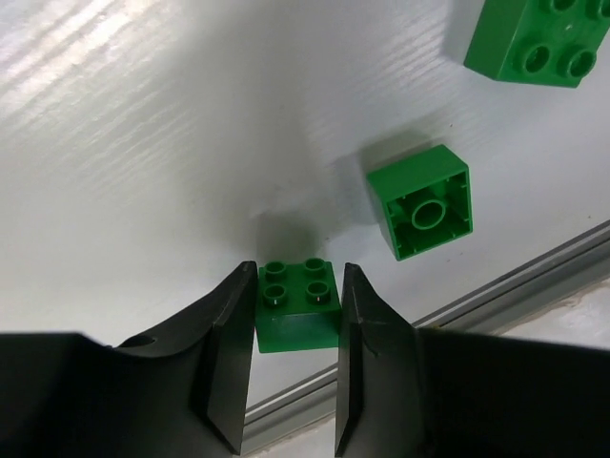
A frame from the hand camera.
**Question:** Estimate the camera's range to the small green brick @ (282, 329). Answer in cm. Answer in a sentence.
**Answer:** Seen from the camera, the small green brick @ (282, 329) lies at a depth of 12.0 cm.

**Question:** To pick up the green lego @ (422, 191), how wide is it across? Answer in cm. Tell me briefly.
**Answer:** The green lego @ (422, 191) measures 3.1 cm across.

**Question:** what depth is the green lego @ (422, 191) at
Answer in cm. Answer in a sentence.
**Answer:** From the viewpoint of this photo, the green lego @ (422, 191) is 13.6 cm away.

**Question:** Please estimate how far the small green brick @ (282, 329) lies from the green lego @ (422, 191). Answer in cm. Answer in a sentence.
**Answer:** The segment joining the small green brick @ (282, 329) and the green lego @ (422, 191) has a length of 7.0 cm.

